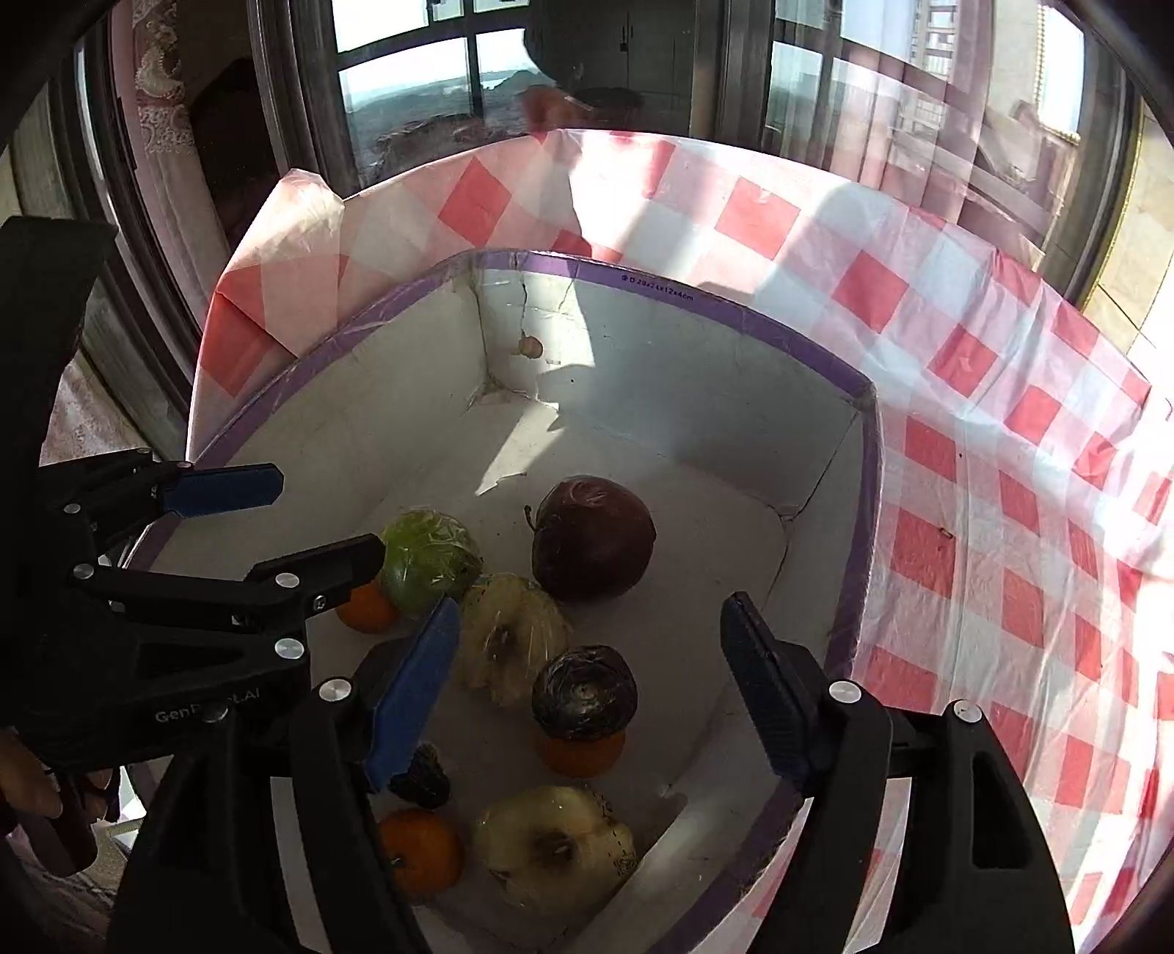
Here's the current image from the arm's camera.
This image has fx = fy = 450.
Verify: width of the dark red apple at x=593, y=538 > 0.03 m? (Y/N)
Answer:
Y
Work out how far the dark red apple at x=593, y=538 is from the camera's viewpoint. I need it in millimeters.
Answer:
About 198 mm from the camera.
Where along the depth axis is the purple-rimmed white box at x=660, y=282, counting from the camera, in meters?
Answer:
It's 0.213 m away.
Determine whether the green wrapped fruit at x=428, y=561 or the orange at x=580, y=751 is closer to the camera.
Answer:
The orange is nearer.
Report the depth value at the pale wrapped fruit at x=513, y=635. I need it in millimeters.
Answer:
The depth is 195 mm.
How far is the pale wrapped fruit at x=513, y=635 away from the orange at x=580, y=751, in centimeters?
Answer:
Estimated: 6.0 cm.
